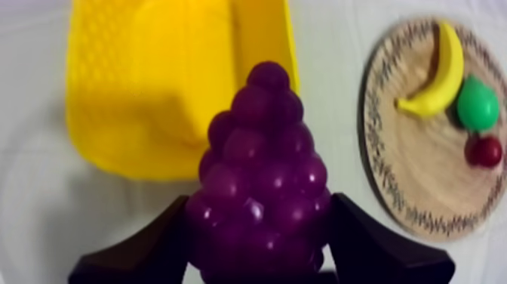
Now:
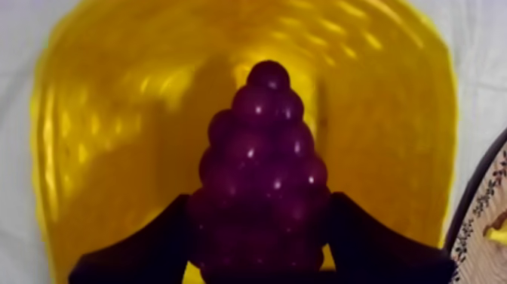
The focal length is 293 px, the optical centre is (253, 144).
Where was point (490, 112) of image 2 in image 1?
[372, 18]
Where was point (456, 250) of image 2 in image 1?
[368, 115]
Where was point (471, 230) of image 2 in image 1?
[379, 100]
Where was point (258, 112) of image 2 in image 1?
moved
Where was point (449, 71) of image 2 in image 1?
out of view
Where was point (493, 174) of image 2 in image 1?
[385, 57]
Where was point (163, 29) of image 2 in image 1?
out of view
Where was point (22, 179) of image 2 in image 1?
[36, 96]
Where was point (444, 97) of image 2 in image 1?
out of view
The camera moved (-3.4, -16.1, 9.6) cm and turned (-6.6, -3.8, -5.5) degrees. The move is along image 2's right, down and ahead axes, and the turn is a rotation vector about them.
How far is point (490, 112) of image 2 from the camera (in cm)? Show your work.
Same point in image 1: (372, 18)
Lens distortion: too large to triangulate
Estimated depth ~ 21.9 cm
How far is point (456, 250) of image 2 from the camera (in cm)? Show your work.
Same point in image 1: (368, 115)
Lens distortion: too large to triangulate
Estimated depth ~ 22.1 cm
